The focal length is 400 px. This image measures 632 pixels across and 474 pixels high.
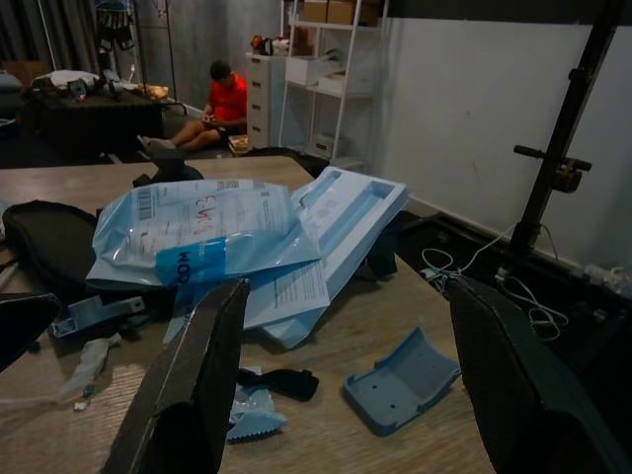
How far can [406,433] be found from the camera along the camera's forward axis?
0.825 feet

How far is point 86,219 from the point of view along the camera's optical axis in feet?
1.385

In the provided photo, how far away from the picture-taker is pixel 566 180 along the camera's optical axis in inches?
52.71

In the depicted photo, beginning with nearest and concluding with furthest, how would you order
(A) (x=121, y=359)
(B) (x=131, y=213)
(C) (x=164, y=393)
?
1. (C) (x=164, y=393)
2. (A) (x=121, y=359)
3. (B) (x=131, y=213)

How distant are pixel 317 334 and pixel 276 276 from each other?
5.8 centimetres

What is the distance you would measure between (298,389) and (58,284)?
0.199 m

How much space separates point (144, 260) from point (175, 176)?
0.441ft

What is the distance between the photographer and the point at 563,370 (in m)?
0.069

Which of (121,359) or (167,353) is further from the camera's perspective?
(121,359)

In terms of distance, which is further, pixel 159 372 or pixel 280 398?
pixel 280 398

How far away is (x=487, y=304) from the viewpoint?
88mm

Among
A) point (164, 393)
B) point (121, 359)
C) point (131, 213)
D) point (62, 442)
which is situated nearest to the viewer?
point (164, 393)

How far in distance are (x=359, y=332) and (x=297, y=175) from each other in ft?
1.336

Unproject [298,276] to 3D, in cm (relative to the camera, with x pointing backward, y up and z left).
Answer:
(-32.7, -3.5, 1.3)

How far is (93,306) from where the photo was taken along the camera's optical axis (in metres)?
0.298

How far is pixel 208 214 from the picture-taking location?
360 mm

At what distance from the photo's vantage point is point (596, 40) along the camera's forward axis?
1231 millimetres

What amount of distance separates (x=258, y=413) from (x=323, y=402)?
0.156 feet

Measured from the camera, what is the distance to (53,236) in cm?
37.0

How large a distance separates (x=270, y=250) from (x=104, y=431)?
165mm

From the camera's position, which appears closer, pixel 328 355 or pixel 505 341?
pixel 505 341

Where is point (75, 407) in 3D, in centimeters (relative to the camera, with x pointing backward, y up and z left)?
(-25.5, -11.0, 15.1)

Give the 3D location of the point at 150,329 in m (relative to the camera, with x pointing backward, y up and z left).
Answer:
(-0.326, -0.078, 0.132)
